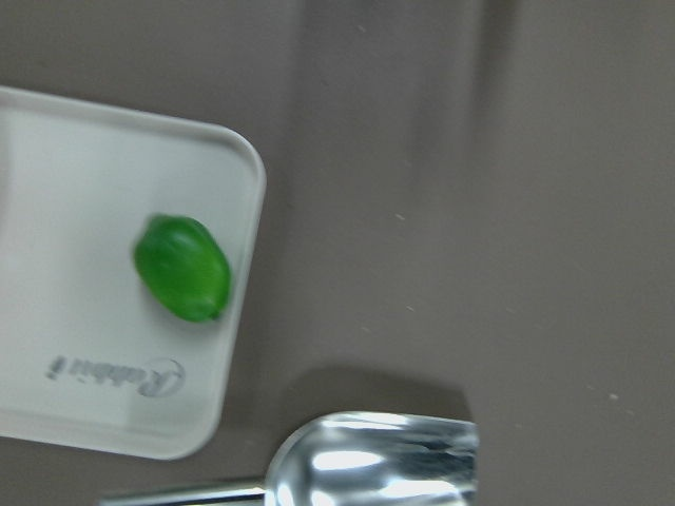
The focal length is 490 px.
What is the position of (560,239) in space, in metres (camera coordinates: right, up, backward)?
(0.154, 0.008, -0.340)

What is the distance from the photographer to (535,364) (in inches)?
13.50

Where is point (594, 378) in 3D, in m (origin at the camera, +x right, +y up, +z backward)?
(0.181, -0.091, -0.346)

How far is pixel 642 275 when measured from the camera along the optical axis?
1.131 feet

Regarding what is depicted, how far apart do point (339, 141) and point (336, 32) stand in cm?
7.2

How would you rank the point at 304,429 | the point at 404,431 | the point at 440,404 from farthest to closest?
the point at 440,404
the point at 404,431
the point at 304,429

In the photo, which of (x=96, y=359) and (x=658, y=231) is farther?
(x=658, y=231)

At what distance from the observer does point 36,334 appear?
1.051 feet

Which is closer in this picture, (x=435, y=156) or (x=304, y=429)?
(x=304, y=429)

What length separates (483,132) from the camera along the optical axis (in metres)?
0.333

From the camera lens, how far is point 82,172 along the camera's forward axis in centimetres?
31.8

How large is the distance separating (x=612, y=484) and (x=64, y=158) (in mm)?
441

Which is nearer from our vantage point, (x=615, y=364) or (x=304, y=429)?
(x=304, y=429)

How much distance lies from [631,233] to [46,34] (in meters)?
0.416

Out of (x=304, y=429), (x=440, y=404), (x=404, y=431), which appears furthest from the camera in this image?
(x=440, y=404)

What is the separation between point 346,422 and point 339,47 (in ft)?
0.793

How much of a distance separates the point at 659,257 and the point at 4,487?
1.567 feet

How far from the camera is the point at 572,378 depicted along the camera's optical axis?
345mm

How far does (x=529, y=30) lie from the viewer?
332 millimetres

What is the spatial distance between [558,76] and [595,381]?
215 millimetres

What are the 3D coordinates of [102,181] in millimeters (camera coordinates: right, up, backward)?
(-154, 46, -319)

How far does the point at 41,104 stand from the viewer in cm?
31.3

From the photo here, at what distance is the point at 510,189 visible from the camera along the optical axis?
13.23 inches
